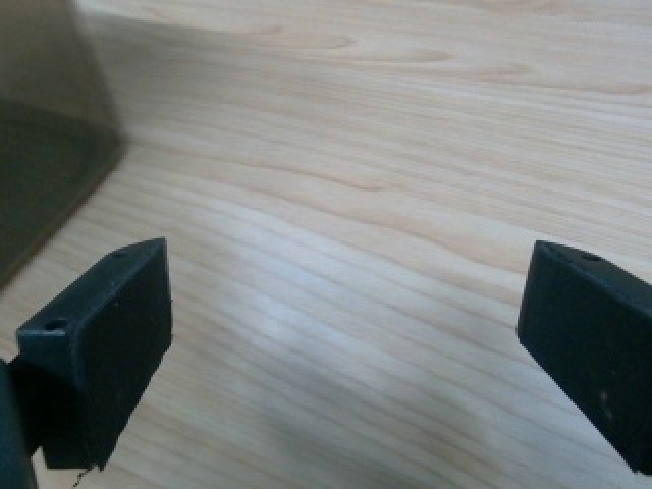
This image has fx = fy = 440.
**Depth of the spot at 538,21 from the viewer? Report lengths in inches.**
9.1 inches

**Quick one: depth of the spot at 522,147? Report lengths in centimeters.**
17.6 centimeters

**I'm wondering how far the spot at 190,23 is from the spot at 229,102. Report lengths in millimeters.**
86 millimeters

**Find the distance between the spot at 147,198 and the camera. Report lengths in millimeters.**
170 millimeters

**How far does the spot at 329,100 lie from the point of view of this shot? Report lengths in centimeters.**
20.1 centimeters

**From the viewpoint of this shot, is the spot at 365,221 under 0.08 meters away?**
no

